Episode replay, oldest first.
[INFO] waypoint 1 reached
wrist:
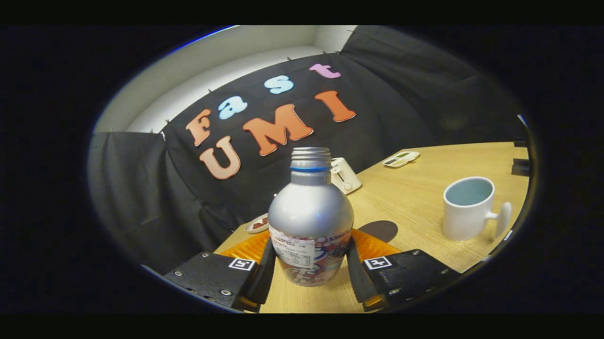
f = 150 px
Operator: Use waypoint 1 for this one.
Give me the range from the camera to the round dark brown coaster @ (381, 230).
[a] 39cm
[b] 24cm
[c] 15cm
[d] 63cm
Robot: [b]
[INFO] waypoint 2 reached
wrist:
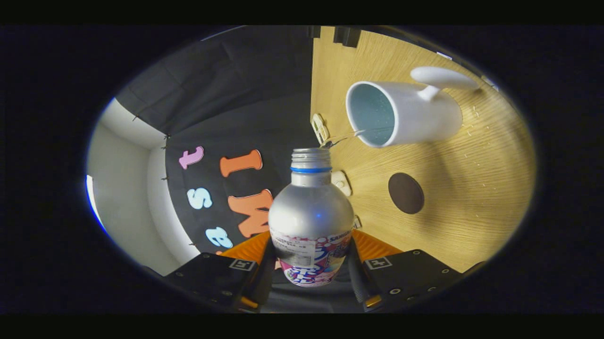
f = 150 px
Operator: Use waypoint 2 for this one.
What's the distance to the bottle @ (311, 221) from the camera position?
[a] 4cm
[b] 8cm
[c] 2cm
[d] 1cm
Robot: [b]
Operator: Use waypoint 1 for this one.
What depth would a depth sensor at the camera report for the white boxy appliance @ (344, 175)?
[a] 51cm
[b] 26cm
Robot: [a]
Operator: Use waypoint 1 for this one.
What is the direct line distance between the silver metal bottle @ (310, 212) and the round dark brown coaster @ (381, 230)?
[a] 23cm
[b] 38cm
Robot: [a]
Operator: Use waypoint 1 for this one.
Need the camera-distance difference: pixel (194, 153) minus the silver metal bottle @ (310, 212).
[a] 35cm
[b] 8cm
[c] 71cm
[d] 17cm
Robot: [c]
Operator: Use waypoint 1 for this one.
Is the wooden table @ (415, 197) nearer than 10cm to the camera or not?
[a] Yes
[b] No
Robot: [b]
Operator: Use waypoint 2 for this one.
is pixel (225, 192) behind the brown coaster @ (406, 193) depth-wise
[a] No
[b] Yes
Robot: [b]
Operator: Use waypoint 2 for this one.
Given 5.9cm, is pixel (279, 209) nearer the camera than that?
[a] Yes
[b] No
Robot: [b]
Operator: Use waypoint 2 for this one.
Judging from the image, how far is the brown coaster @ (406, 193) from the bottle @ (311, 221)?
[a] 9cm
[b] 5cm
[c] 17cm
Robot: [c]
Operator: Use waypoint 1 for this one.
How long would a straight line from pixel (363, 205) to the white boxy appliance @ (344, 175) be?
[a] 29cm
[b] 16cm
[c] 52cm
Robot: [b]
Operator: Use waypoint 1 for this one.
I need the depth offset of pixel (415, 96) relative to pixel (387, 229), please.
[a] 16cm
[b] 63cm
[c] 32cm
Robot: [c]
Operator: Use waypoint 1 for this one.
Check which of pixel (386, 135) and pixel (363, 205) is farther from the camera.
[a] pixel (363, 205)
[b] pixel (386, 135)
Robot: [b]
